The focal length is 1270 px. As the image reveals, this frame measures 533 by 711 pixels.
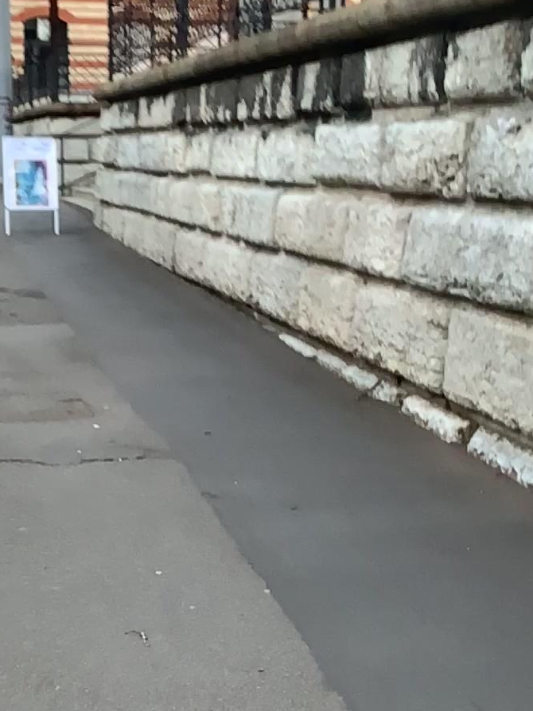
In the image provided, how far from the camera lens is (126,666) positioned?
3.42m

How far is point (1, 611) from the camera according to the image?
3.74 m

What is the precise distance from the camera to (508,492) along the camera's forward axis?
16.6ft

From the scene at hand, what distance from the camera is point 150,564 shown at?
13.7 feet

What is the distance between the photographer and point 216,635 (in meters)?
3.63
